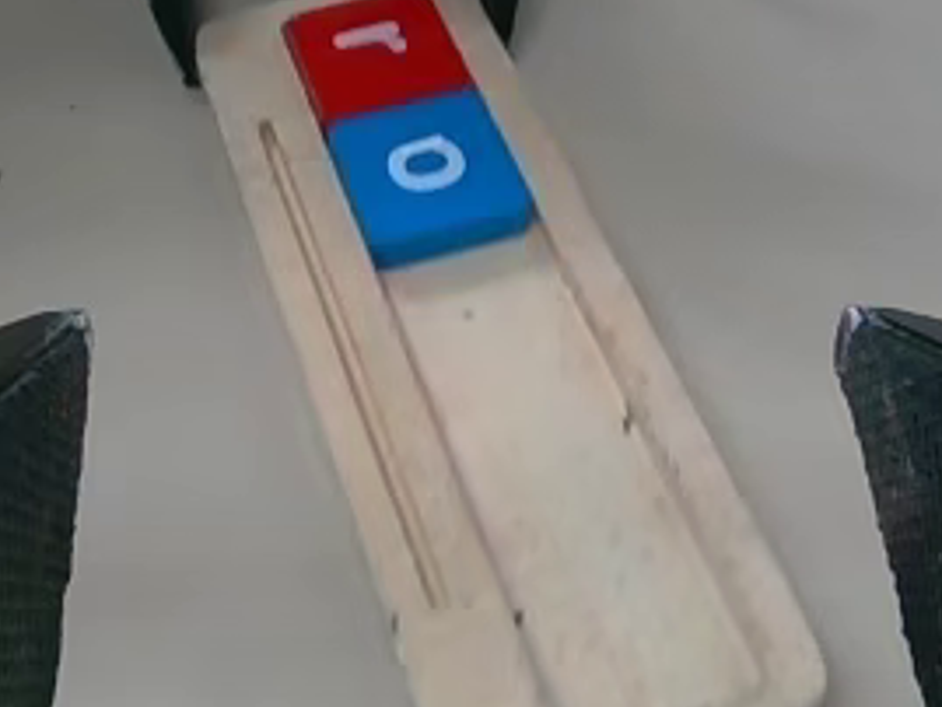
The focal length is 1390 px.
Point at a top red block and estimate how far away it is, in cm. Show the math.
Location: (376, 50)
Edge pixels: (299, 73), (448, 33)
Size in pixels = √((448 - 299)² + (73 - 33)²) = 154 px
Real size ≈ 3.2 cm
Depth = focal length × real size / size in pixels = 1390 × 3.2 / 154 = 28.9 cm
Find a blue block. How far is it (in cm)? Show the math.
Location: (432, 180)
Edge pixels: (351, 199), (510, 154)
Size in pixels = √((510 - 351)² + (199 - 154)²) = 165 px
Real size ≈ 3.2 cm
Depth = focal length × real size / size in pixels = 1390 × 3.2 / 165 = 27.0 cm
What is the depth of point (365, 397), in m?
0.238
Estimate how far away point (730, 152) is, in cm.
27.2
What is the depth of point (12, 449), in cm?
8.1
